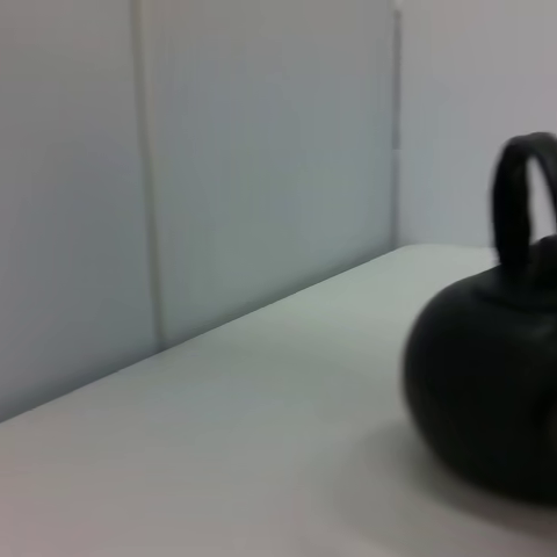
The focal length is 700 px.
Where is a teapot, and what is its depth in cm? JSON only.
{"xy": [499, 371], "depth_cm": 28.5}
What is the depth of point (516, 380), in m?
0.279
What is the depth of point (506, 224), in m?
0.335
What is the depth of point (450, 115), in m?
0.774
